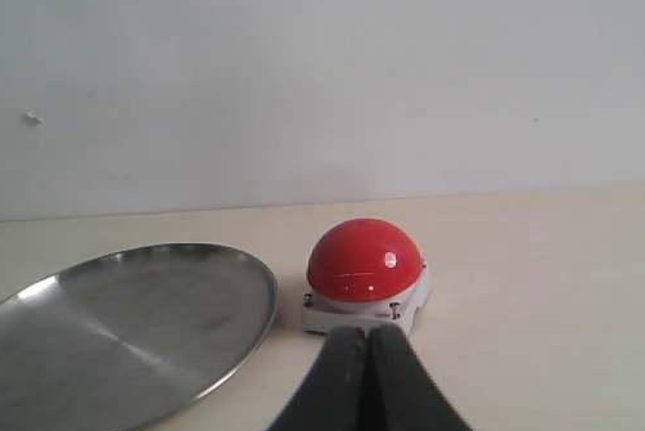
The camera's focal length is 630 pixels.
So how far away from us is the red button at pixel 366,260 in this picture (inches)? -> 18.3 inches.
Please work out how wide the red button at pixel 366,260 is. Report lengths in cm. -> 8.7 centimetres.
